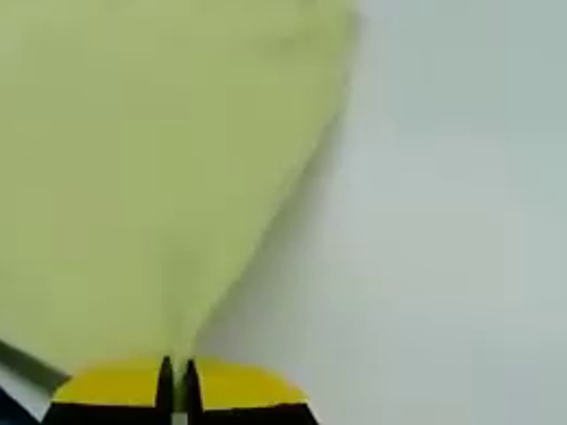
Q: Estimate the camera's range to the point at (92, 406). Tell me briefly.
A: It's about 0.087 m away.
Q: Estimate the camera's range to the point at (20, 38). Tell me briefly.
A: It's about 0.240 m away.
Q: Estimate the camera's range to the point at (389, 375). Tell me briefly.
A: It's about 0.151 m away.
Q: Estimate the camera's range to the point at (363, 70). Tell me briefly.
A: It's about 0.206 m away.
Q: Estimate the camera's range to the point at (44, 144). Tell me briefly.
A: It's about 0.190 m away.
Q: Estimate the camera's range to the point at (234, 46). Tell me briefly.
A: It's about 0.204 m away.
